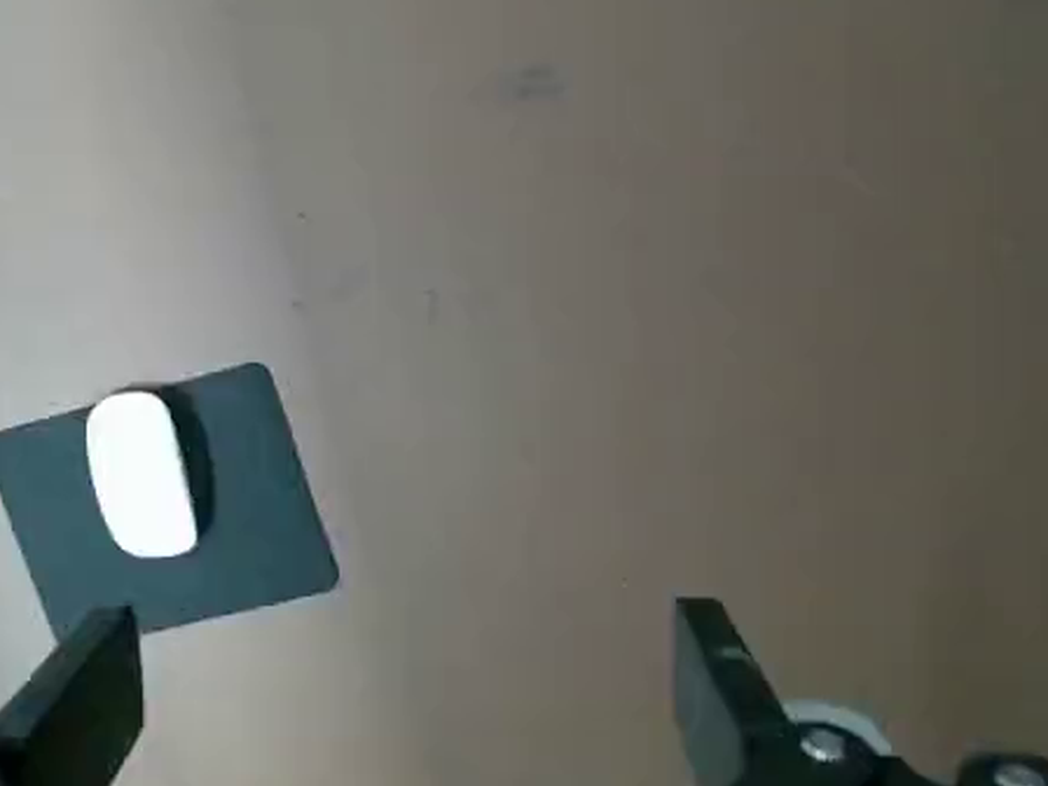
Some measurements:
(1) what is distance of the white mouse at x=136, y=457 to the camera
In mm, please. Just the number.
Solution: 577
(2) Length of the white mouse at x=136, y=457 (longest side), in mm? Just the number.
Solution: 110
